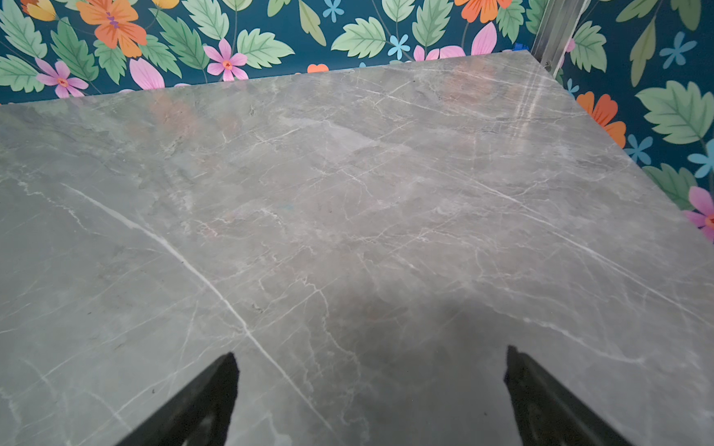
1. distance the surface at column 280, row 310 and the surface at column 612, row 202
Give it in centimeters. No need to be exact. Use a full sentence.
The surface at column 280, row 310 and the surface at column 612, row 202 are 26cm apart.
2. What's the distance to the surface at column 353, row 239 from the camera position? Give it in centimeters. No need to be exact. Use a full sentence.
Along the camera's viewing axis, the surface at column 353, row 239 is 21cm out.
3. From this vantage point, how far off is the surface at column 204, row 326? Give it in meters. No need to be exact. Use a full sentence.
The camera is separated from the surface at column 204, row 326 by 0.19m.
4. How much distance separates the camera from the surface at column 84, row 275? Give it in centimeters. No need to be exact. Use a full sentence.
The camera is separated from the surface at column 84, row 275 by 22cm.
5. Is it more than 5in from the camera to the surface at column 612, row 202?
Yes
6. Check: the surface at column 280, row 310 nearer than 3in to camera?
No
